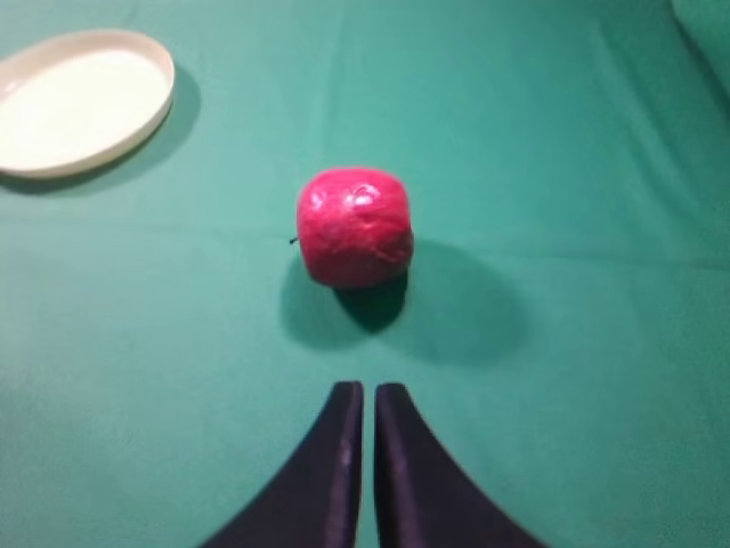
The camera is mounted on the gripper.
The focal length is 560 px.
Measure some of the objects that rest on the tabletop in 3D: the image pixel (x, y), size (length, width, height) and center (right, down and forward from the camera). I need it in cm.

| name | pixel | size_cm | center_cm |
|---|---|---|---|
| red apple | [355, 231] | [6.5, 5.6, 7.7] | [-0.5, -1.9, 35.1] |

